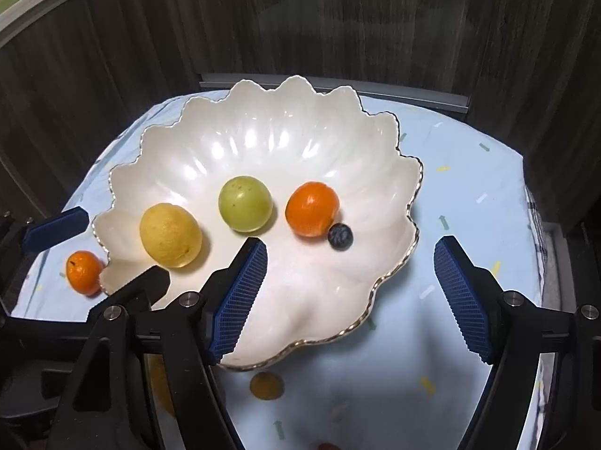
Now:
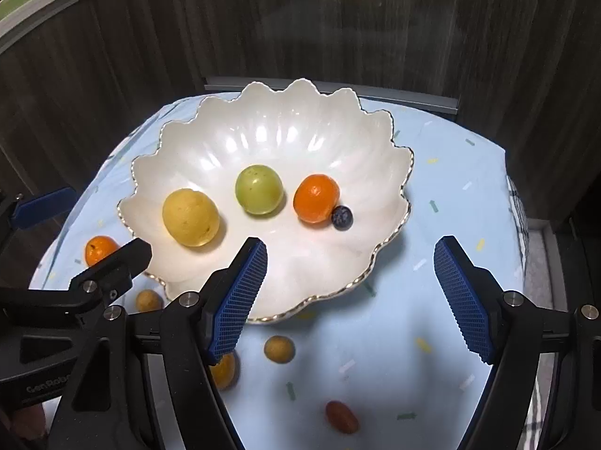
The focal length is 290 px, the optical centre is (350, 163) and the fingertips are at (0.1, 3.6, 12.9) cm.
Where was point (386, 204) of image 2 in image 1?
[390, 224]
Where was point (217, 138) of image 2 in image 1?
[202, 143]
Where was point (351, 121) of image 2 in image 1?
[350, 124]
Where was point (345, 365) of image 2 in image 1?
[338, 406]
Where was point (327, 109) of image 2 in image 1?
[324, 111]
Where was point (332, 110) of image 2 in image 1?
[329, 111]
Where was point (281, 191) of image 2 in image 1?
[270, 205]
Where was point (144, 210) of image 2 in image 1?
[120, 227]
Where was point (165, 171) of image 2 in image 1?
[145, 181]
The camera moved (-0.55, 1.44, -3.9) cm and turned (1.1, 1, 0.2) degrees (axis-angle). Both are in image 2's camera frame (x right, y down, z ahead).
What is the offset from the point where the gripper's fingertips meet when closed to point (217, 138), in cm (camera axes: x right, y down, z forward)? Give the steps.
Same point in image 1: (202, 143)
Lens distortion: too large to triangulate
Estimated depth: about 32.8 cm
Right of the camera: about -16.3 cm
Down from the camera: about -3.1 cm
From the fingertips = (right, down, depth) - fingertips = (-16.3, -3.1, 32.8) - (0.1, 3.6, 12.9) = (-16.4, -6.7, 19.9) cm
Between the fingers? no
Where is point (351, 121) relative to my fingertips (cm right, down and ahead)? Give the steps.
Same point in image 1: (350, 124)
Lens distortion: small
With the camera's turn undone = (350, 124) rotated by (-1.1, -1, -0.2) degrees = (345, 130)
Parallax in y = 130 - 121 = 9 px, too small to triangulate
Estimated depth: about 32.0 cm
Right of the camera = (x - centre x) * depth / focal length = (351 - 350) * 32.0 / 290 = 0.1 cm
Down from the camera = (y - centre y) * depth / focal length = (121 - 163) * 32.0 / 290 = -4.6 cm
From the fingertips = (right, down, depth) - fingertips = (0.1, -4.6, 32.0) - (0.1, 3.6, 12.9) = (0.0, -8.2, 19.1) cm
Between the fingers? no
